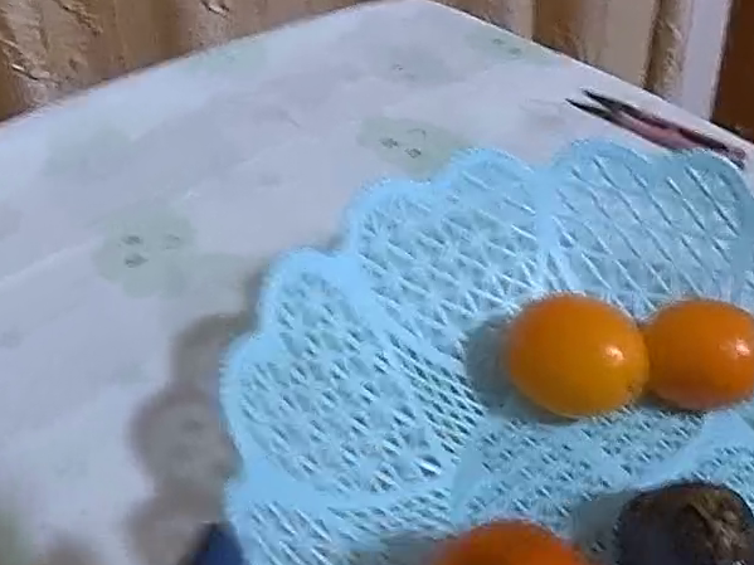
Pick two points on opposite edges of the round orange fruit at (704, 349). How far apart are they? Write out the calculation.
Actual span ~ 3.4 cm
Opposite edges: (704, 298), (704, 410)
Span in the image = 410 - 298 = 112 px
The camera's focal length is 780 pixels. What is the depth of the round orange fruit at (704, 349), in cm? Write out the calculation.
Distance from the camera = focal length * actual span / span in the image = 780 * 3.4 / 112 = 23.7 cm
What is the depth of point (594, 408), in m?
0.23
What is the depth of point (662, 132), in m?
0.38
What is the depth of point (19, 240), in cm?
31.6
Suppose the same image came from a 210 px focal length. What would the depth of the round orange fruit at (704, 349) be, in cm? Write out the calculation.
Distance from the camera = focal length * actual span / span in the image = 210 * 3.4 / 112 = 6.4 cm
